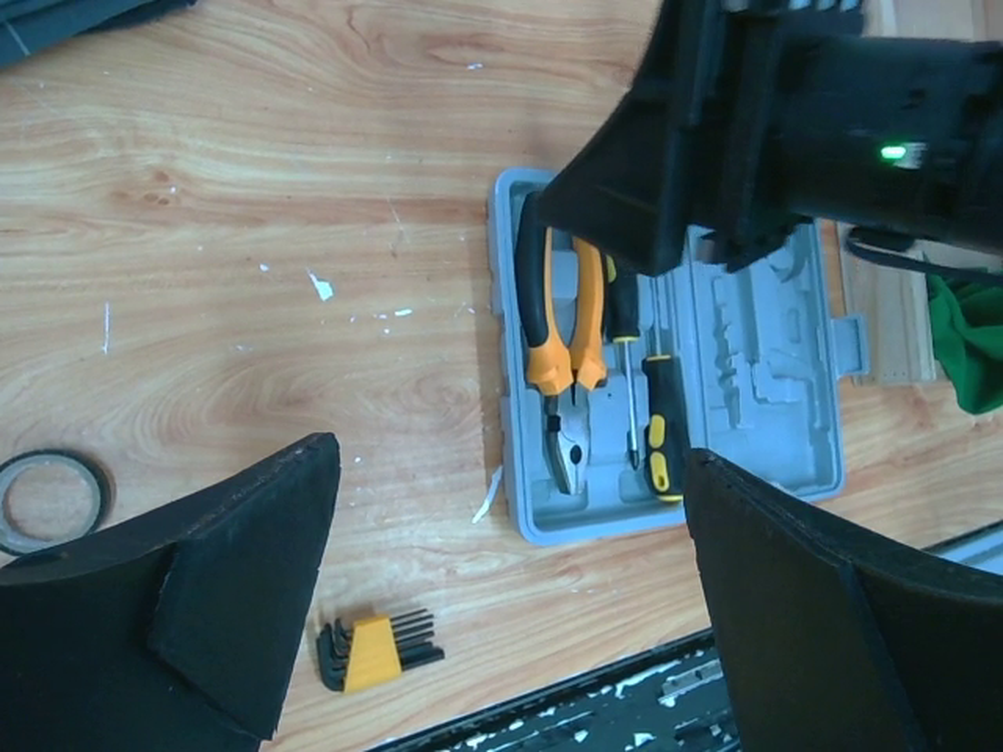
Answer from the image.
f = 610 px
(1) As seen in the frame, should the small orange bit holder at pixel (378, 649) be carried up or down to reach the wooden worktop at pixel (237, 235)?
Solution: Up
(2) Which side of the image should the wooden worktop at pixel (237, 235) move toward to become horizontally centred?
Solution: Right
